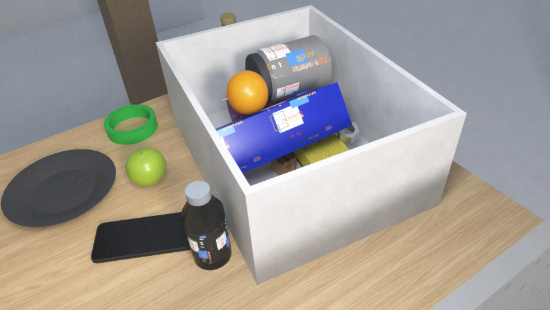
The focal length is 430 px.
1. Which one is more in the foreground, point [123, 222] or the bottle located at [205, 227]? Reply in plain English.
Of the two, point [123, 222] and the bottle located at [205, 227], the one nearest the camera is the bottle located at [205, 227].
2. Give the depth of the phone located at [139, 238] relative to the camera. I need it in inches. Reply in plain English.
From the viewpoint of this photo, the phone located at [139, 238] is 24 in away.
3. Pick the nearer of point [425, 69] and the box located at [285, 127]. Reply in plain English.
Of point [425, 69] and the box located at [285, 127], the camera is closer to the box located at [285, 127].
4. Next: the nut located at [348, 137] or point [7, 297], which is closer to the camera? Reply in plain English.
In the depth comparison of the nut located at [348, 137] and point [7, 297], the closer one is point [7, 297].
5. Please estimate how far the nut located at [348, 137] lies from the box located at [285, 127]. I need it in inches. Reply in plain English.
The direct distance between the nut located at [348, 137] and the box located at [285, 127] works out to 5 in.
